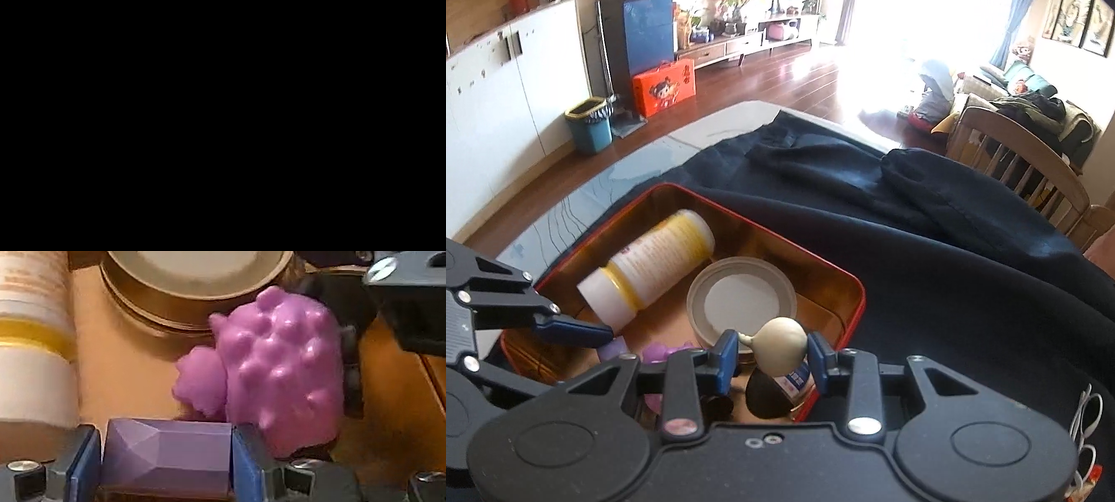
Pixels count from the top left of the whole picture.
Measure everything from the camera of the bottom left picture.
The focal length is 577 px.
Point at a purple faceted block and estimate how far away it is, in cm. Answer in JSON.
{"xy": [165, 456], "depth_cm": 14.5}
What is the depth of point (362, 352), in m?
0.218
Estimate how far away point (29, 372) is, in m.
0.158
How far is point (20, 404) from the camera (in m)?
0.152
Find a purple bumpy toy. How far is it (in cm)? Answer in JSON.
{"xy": [273, 377], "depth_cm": 16.3}
